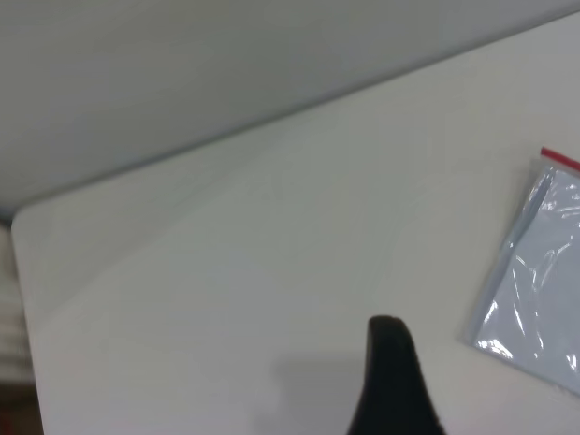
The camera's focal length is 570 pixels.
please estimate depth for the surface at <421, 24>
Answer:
638 mm.
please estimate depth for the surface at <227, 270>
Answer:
682 mm.
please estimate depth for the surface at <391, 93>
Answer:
715 mm.
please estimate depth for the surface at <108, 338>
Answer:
679 mm.
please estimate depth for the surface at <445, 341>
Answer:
624 mm.
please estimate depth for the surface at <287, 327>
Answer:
653 mm.
